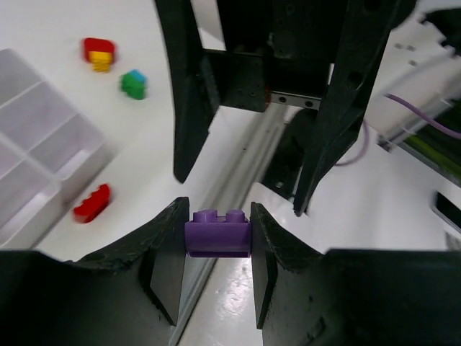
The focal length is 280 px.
<question>How far back from the lens is the teal lego at (133, 82)?</question>
<answer>Looks like 52.9 cm.</answer>
<question>Which one is deeper in the image, the red lego at (91, 205) or the purple brick?</question>
<answer>The red lego, I'd say.</answer>
<question>Determine whether the red lego at (91, 205) is wider than 1 cm.</question>
<answer>yes</answer>
<question>Width across the teal lego at (133, 82), please.</question>
<answer>The teal lego at (133, 82): about 4.8 cm.</answer>
